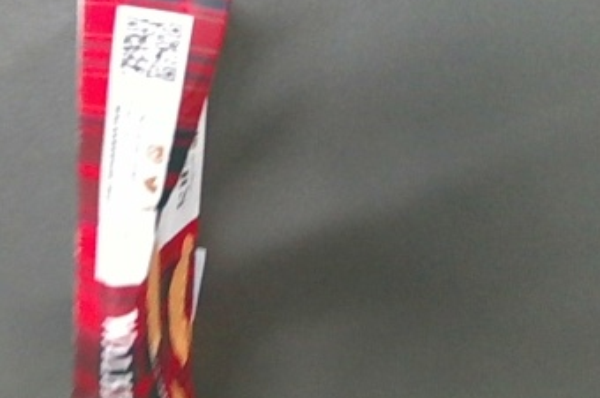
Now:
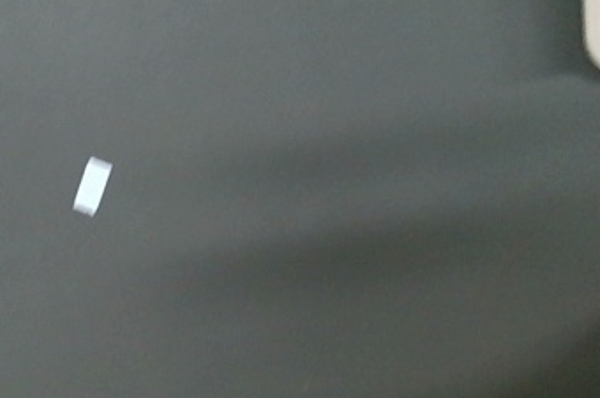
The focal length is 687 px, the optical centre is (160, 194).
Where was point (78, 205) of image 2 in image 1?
hidden
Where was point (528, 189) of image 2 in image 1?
out of view
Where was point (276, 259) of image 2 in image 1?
[510, 356]
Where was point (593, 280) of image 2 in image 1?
out of view
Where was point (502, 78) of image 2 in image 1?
out of view
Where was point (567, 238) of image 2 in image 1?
out of view
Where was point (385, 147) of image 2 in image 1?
out of view
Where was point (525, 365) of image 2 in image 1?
out of view
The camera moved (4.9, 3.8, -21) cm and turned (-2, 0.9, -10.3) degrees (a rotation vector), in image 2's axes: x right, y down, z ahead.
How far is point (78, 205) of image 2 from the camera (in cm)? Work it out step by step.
In image 1: hidden, so can't triangulate
Depth ≈ 51.2 cm
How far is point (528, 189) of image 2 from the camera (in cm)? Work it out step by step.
In image 1: out of view, so can't triangulate
Depth ≈ 49.6 cm
